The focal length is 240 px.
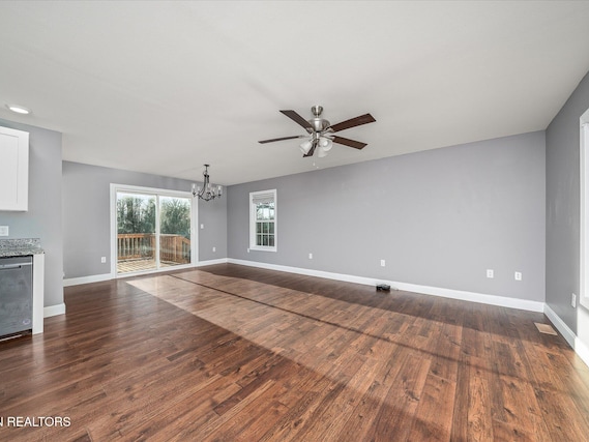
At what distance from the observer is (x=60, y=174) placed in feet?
11.2

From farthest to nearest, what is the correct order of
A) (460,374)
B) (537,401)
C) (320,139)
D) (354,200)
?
1. (354,200)
2. (320,139)
3. (460,374)
4. (537,401)

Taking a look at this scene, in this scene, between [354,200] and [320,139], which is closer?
[320,139]

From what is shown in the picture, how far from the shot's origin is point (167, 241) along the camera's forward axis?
6.45 meters

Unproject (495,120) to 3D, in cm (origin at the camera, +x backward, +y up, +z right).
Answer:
(-279, 124, 249)

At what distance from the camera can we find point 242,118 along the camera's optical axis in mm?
2868

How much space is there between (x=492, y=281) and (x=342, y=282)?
2.52 metres

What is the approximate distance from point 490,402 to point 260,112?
126 inches

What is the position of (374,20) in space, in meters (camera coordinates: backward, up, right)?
(-1.46, 1.25, 0.50)

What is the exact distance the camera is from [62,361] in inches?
88.0

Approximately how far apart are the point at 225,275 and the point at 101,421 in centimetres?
419

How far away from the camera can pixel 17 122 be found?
3133 mm

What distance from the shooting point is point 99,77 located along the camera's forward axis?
214 centimetres

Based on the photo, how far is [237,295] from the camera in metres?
4.11

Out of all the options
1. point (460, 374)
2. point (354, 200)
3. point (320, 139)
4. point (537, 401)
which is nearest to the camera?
point (537, 401)

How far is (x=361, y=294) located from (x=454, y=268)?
1553 mm

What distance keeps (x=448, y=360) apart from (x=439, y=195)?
8.84ft

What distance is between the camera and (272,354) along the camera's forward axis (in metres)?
2.21

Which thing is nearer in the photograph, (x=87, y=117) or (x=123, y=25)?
(x=123, y=25)

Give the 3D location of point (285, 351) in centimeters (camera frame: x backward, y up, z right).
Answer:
(-226, -123, -8)

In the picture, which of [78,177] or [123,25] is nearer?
[123,25]

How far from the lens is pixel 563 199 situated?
2.41 m

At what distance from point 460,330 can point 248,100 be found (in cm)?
339
